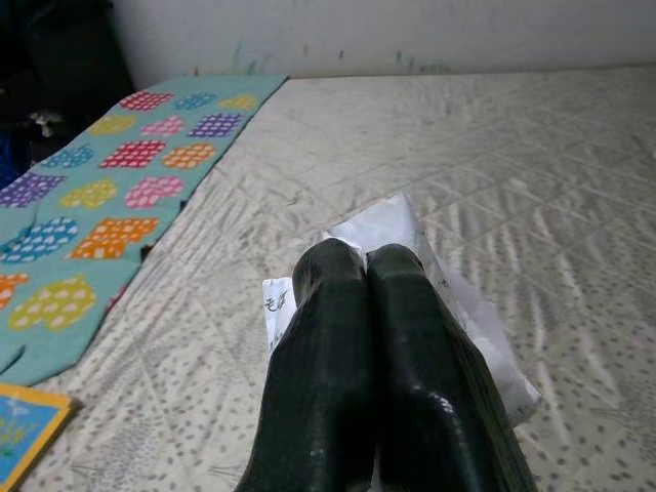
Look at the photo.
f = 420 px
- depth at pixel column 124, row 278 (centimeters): 67
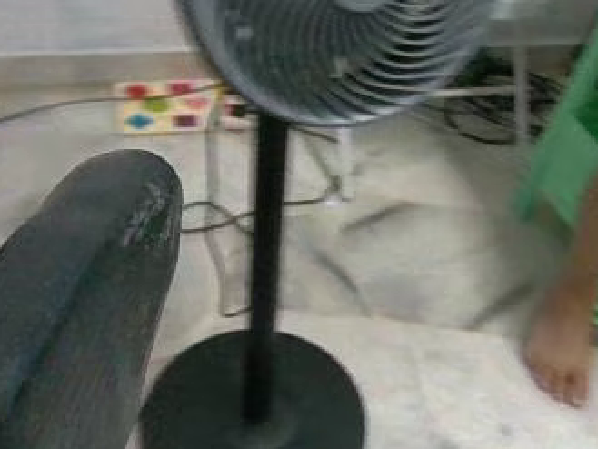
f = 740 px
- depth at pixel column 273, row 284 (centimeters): 84
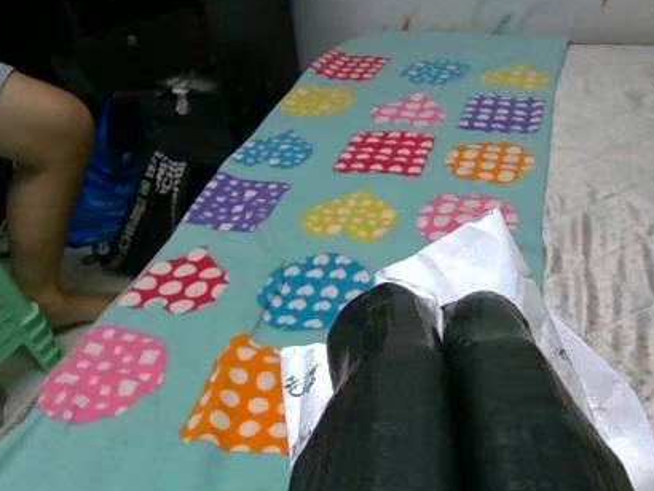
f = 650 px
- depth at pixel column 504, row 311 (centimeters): 9
